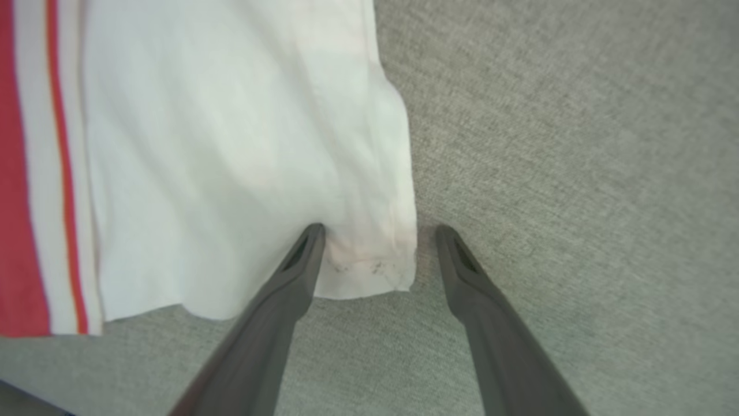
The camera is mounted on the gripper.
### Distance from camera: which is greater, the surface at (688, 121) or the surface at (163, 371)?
Between the surface at (163, 371) and the surface at (688, 121), the one that lies farther from the camera is the surface at (163, 371).

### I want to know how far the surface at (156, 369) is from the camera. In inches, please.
The surface at (156, 369) has a depth from the camera of 5.2 in.

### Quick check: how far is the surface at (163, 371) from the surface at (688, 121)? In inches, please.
The distance separating the surface at (163, 371) and the surface at (688, 121) is roughly 9.1 in.

